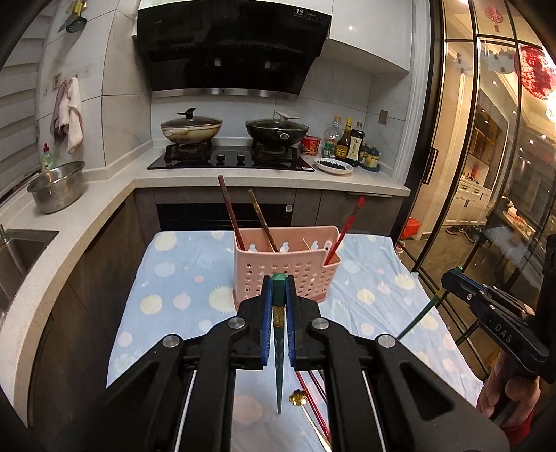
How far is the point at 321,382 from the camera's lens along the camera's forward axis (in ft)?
0.866

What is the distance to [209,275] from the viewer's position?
1.417 feet

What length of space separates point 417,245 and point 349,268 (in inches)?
85.15

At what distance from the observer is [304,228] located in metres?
0.372

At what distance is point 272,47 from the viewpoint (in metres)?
0.732

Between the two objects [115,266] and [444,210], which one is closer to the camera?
[115,266]

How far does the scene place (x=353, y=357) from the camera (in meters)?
0.058

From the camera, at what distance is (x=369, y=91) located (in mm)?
1212

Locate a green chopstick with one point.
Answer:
(279,348)

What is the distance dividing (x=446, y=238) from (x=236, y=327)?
3403 millimetres

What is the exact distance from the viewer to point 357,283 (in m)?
0.468

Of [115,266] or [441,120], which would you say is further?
[441,120]

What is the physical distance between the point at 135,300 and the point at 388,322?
1.695 ft

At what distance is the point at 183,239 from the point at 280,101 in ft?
3.570

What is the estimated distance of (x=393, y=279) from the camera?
1.606 feet

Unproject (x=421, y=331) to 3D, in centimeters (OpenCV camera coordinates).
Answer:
(31.3, 23.0, 34.8)

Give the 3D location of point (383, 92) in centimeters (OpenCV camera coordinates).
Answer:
(68.5, -86.9, 107.7)

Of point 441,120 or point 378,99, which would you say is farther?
point 441,120
